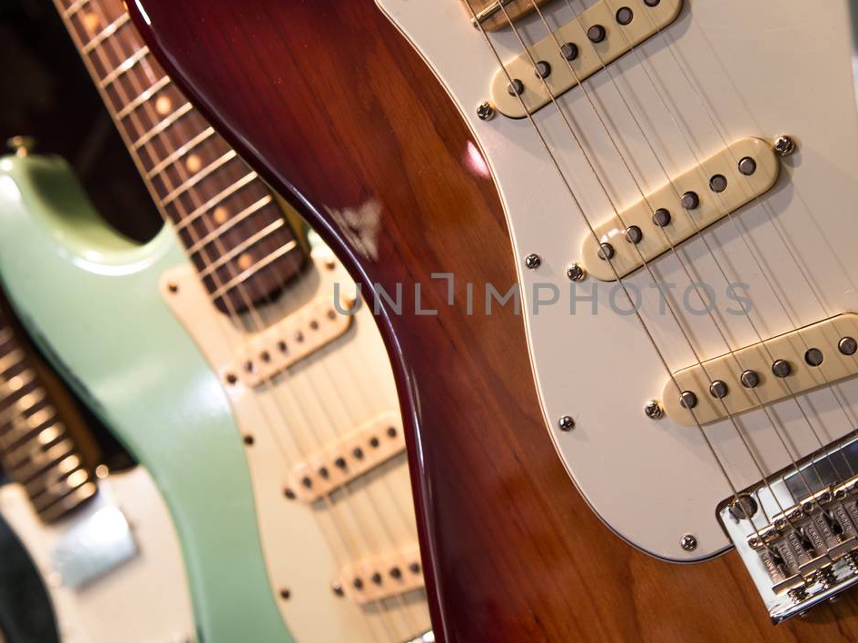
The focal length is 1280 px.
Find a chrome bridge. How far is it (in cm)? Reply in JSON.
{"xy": [830, 519], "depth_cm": 43.5}
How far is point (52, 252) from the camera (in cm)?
68.2
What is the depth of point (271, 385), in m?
0.621
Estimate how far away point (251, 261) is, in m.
0.615
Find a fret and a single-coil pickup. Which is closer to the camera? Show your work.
Fret: pixel (241, 247), depth ≈ 61.8 cm
Single-coil pickup: pixel (774, 369), depth ≈ 43.7 cm
Depths: 43.7 < 61.8
Closer: single-coil pickup
